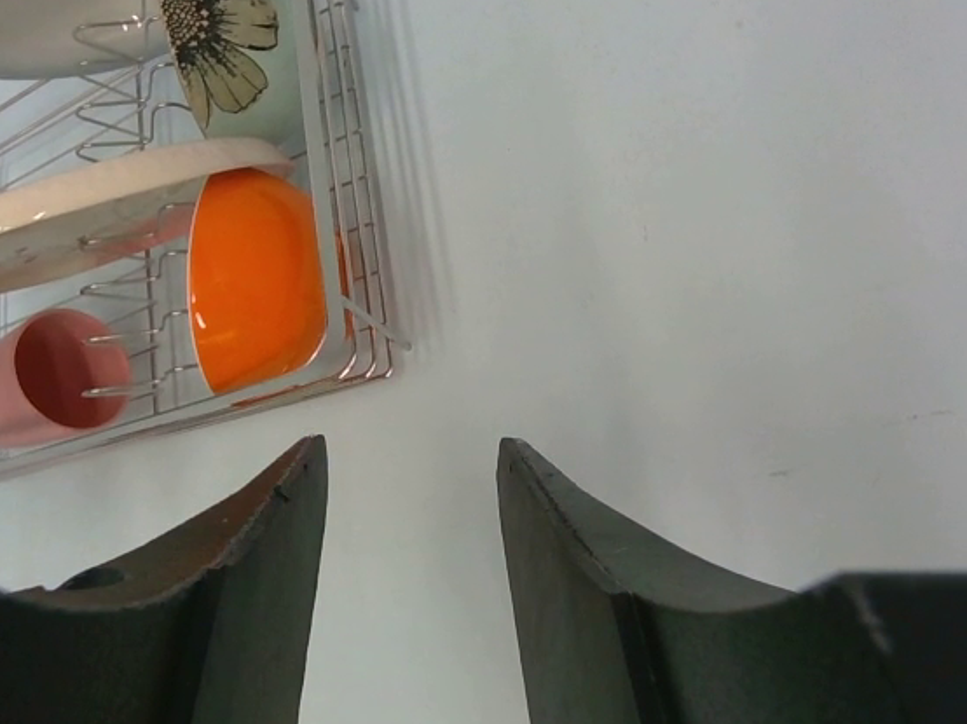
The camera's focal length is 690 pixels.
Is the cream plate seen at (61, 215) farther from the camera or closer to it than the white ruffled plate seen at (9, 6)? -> closer
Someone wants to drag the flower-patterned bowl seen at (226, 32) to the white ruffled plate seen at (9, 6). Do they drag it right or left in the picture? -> left
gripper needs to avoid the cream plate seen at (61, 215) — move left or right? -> right
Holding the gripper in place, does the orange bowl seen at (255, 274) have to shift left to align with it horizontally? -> No.
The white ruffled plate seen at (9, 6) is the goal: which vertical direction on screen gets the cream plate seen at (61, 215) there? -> up
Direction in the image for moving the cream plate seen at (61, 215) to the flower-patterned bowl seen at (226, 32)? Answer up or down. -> up
